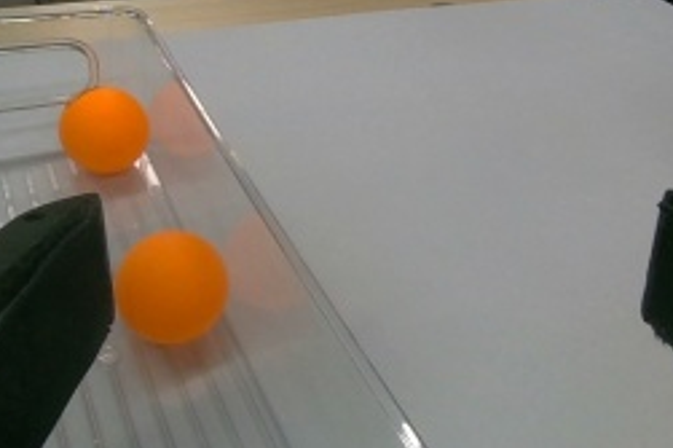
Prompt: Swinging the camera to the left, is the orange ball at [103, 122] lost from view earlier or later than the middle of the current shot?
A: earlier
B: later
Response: B

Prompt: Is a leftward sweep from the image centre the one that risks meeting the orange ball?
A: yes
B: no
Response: A

